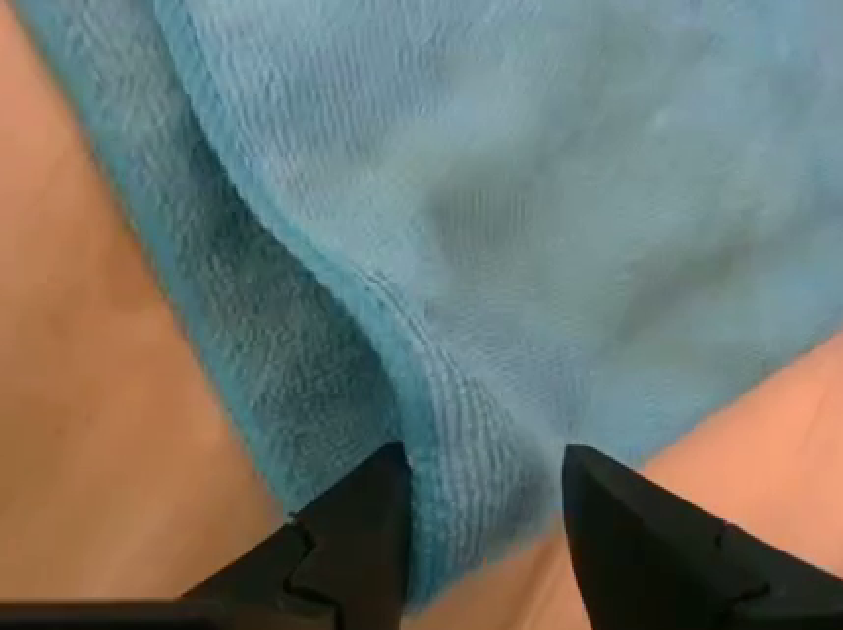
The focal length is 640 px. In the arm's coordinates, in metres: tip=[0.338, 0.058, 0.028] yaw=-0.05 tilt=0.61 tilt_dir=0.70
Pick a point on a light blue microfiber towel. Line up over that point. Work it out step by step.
Light blue microfiber towel: at (588, 195)
Spot straight below the gripper: (476, 466)
Gap right in the picture ~ 0.035 m
Gap up in the picture ~ 0.056 m
Picture right, in the arm's axes = (cos(yaw), sin(yaw)) = (cos(-0.05), sin(-0.05)) = (0.999, -0.050)
Picture up, in the arm's axes = (-sin(yaw), cos(yaw)) = (0.050, 0.999)
Move = gap right * picture right + gap up * picture up = 0.035 * (0.999, -0.050) + 0.056 * (0.050, 0.999) = (0.038, 0.054) m
Goal = tip + move = (0.338, 0.058) + (0.038, 0.054) = (0.376, 0.112) m
Length of the move = sqrt(0.038**2 + 0.054**2) = 0.066 m
Lined up before moving (within 0.02 m)? 0.066 >= 0.02, so no
